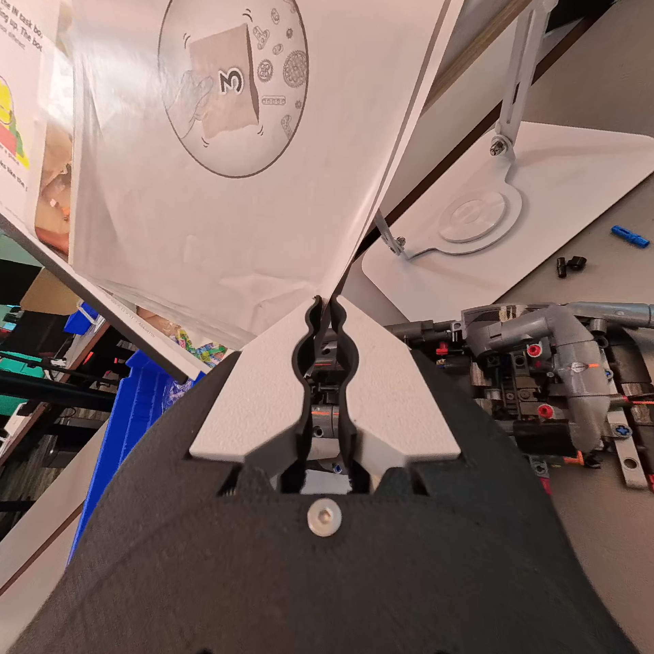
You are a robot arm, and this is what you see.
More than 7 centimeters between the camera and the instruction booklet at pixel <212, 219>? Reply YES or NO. YES
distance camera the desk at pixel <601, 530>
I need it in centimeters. Looks like 15.1 centimeters.
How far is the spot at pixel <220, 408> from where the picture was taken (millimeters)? 74 millimeters, roughly.
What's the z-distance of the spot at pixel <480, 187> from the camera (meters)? It's about 0.286 meters away.
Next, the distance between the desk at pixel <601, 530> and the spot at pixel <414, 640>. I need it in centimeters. That's roughly 19.4 centimeters.
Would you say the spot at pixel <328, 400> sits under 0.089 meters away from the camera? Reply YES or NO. NO
